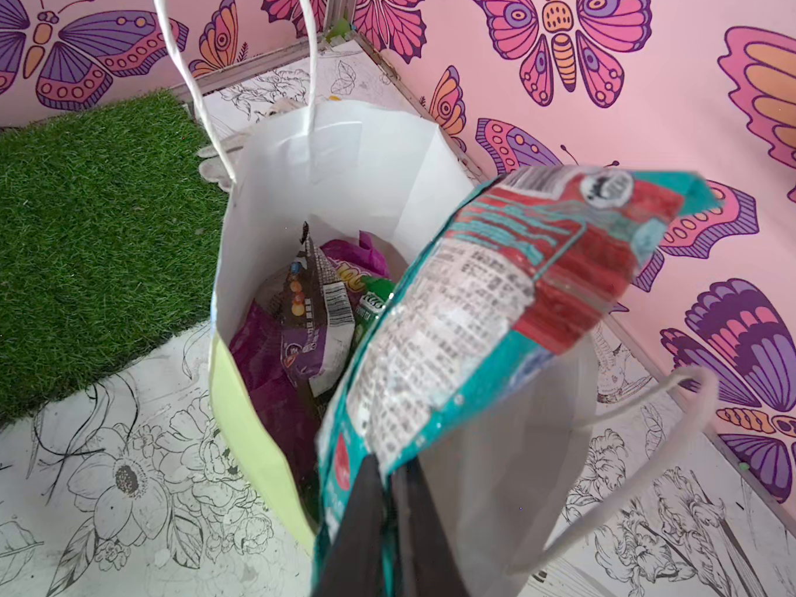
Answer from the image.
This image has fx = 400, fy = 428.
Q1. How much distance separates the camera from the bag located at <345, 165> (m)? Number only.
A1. 0.264

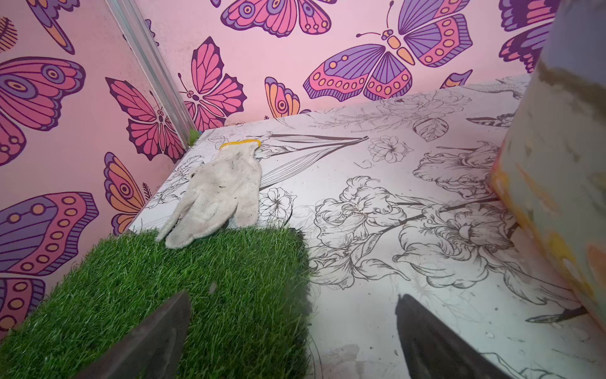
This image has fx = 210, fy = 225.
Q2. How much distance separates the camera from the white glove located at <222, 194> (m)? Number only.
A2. 0.289

